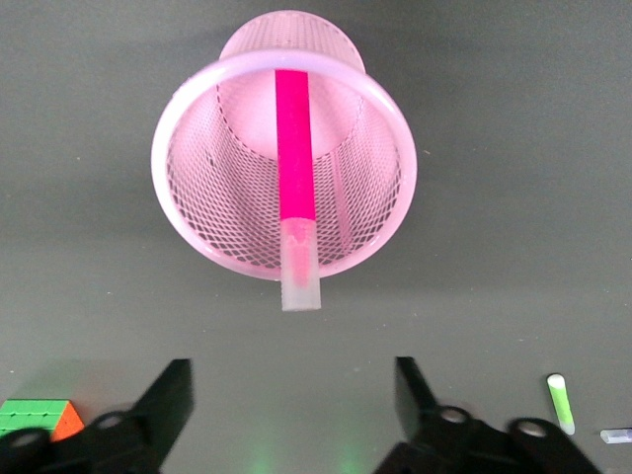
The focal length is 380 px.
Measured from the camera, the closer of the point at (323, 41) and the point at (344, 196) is the point at (323, 41).
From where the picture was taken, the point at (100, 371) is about thirty-six centimetres away.
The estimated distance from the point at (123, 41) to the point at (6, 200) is fourteen centimetres.
